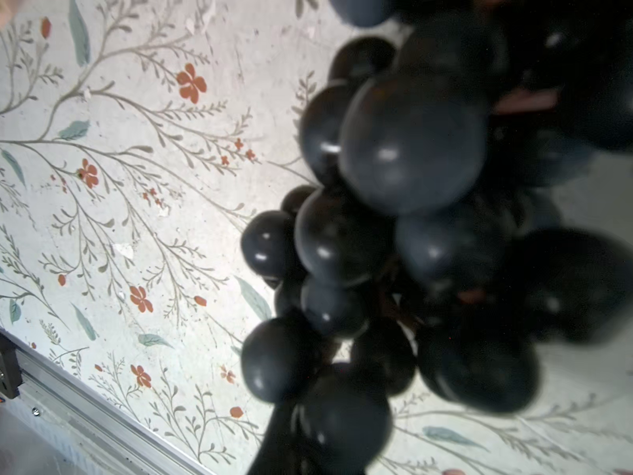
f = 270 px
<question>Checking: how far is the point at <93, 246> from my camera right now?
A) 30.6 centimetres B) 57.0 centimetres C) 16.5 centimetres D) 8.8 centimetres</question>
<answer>C) 16.5 centimetres</answer>
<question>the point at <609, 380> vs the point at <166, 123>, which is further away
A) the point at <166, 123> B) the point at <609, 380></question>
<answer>A) the point at <166, 123></answer>
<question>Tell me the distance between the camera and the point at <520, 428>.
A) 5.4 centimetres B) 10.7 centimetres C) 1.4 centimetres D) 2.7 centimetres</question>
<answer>B) 10.7 centimetres</answer>
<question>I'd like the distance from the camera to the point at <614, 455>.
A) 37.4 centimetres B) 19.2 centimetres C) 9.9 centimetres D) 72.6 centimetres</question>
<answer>C) 9.9 centimetres</answer>
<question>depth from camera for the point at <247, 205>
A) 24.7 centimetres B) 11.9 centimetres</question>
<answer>B) 11.9 centimetres</answer>
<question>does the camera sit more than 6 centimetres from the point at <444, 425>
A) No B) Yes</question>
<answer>B) Yes</answer>
